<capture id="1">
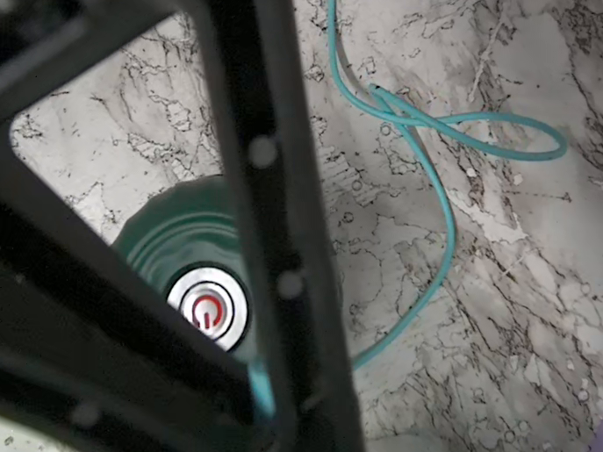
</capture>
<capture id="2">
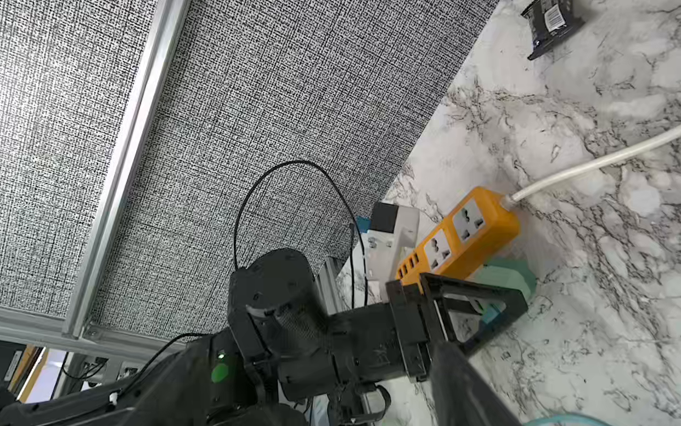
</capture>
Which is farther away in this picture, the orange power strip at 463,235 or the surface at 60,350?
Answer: the surface at 60,350
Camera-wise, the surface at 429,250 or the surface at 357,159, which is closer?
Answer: the surface at 429,250
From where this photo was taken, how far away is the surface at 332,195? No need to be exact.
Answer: approx. 679mm
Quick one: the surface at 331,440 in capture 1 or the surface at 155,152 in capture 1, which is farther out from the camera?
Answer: the surface at 155,152 in capture 1
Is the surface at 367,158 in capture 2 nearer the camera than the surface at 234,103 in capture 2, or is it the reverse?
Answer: the surface at 234,103 in capture 2
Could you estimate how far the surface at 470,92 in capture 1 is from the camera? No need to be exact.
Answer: approx. 304mm
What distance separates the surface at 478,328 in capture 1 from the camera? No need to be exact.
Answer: approx. 302mm
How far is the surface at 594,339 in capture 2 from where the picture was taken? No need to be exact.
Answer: approx. 301mm
